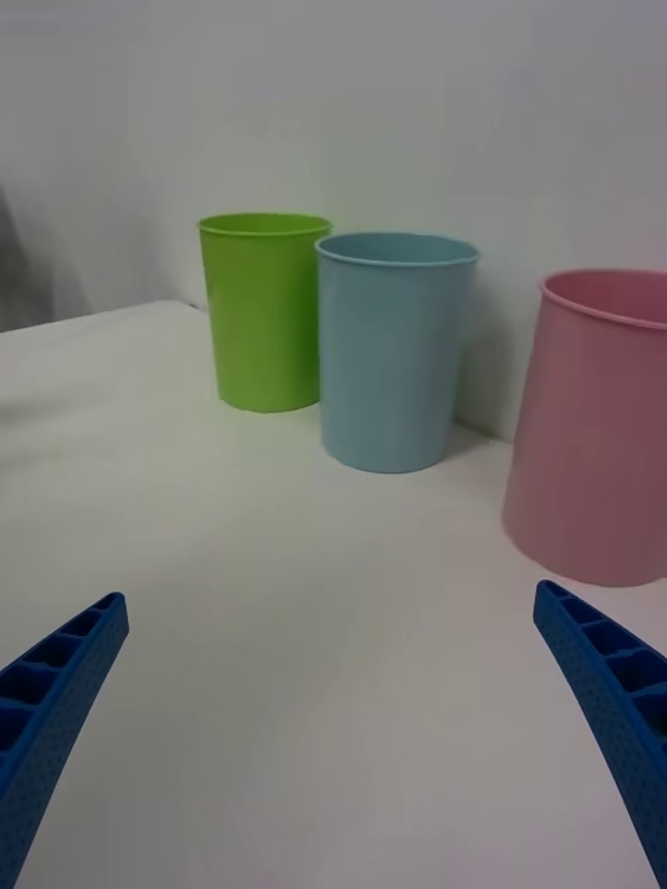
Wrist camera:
Operator: Does the light blue bin at column 393, row 353 have a width smaller than 7 centimeters?
Robot: No.
Operator: which way does the light blue bin at column 393, row 353 need to move to get to the lime green bin at column 264, row 313? left or right?
Robot: Left.
Operator: which direction in depth does the pink bin at column 598, row 431 travel to get to the lime green bin at column 264, row 313: farther from the camera or closer to it?
Robot: Farther.
Operator: The pink bin at column 598, row 431 is fixed in place; which horizontal direction should the light blue bin at column 393, row 353 be shifted to reach it?
Robot: Right.
